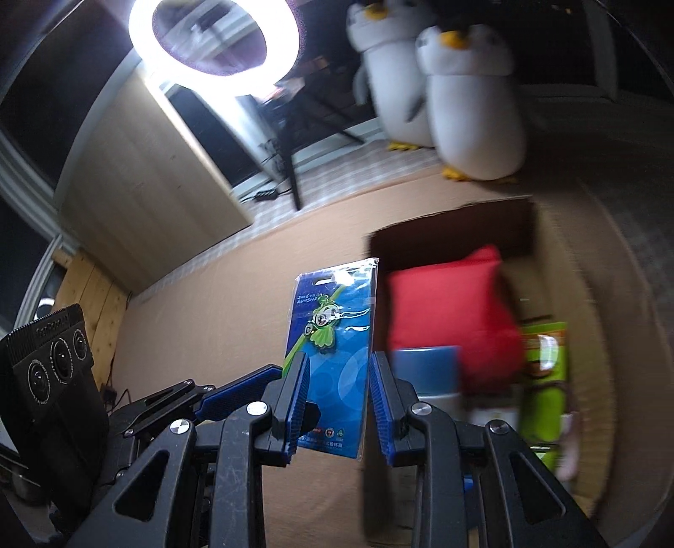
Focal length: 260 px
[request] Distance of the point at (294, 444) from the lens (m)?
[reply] 0.074 metres
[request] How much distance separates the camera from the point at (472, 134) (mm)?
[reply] 217 millimetres
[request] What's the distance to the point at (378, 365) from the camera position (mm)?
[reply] 109 millimetres
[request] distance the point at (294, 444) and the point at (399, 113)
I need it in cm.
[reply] 41.1 centimetres
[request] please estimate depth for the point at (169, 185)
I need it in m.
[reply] 0.406 metres
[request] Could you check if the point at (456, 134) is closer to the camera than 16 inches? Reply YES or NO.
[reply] YES
